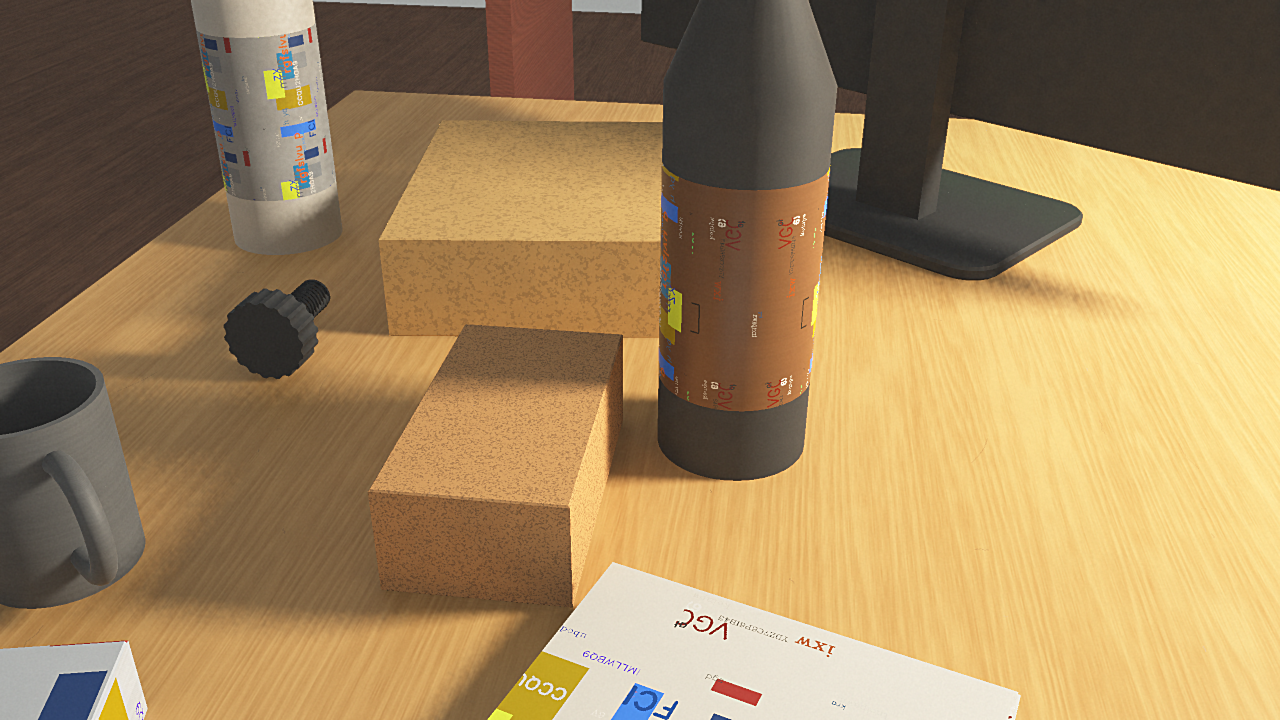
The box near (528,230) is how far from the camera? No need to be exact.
It's about 66 centimetres away.
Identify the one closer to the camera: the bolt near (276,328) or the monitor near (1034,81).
The bolt is the nearer one.
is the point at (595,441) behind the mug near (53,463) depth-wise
Yes.
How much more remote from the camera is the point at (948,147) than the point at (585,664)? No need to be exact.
Just about 59 centimetres.
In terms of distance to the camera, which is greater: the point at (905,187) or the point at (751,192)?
It would be the point at (905,187).
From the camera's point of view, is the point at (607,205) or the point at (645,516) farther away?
The point at (607,205) is more distant.
